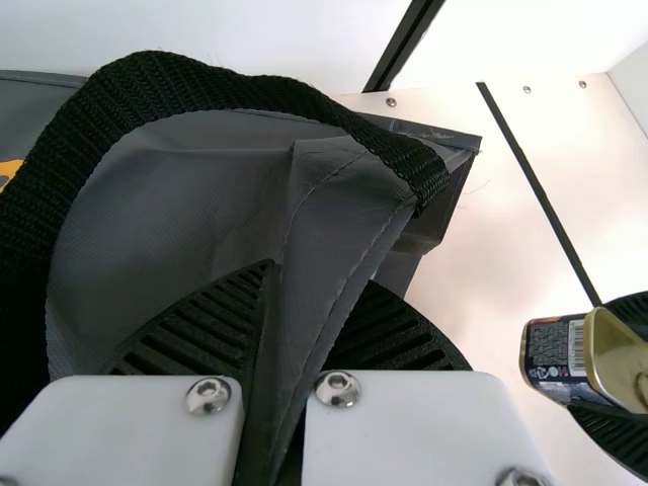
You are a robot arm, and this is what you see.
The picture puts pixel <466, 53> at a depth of 50.2 centimeters.
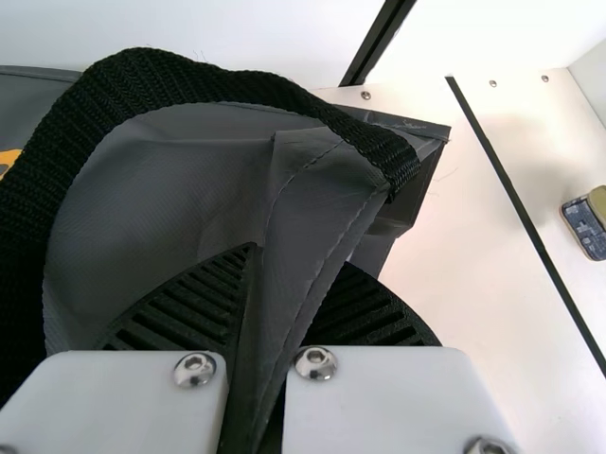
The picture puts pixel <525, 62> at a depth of 62.8 centimeters.
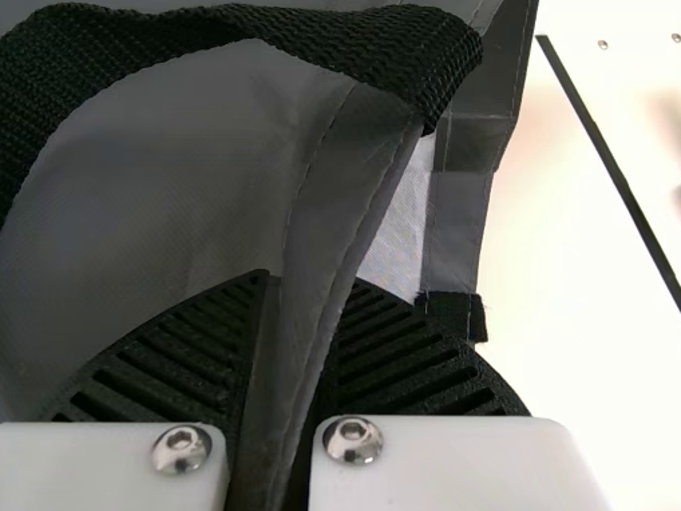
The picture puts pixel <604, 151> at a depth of 54.6 centimeters.
